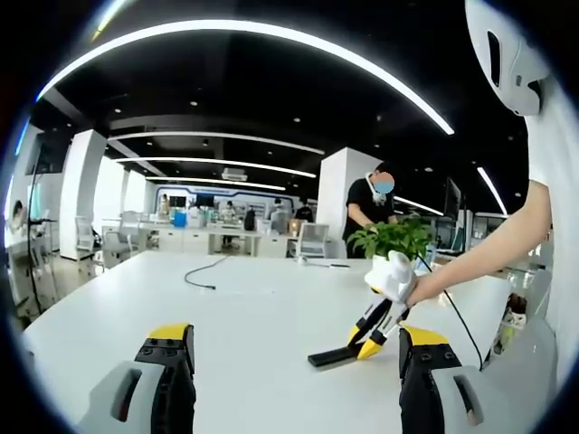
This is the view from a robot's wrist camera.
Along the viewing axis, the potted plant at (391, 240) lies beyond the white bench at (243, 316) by 0.3 m.
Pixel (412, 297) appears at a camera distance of 0.3 m.
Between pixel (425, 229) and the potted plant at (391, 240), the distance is 0.2 m.
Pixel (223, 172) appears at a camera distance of 4.7 m.
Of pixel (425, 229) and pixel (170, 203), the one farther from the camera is pixel (170, 203).
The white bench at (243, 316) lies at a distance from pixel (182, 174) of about 5.6 m.
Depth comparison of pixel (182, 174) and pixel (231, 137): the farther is pixel (182, 174).
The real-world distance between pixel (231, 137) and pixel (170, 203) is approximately 2.5 m.
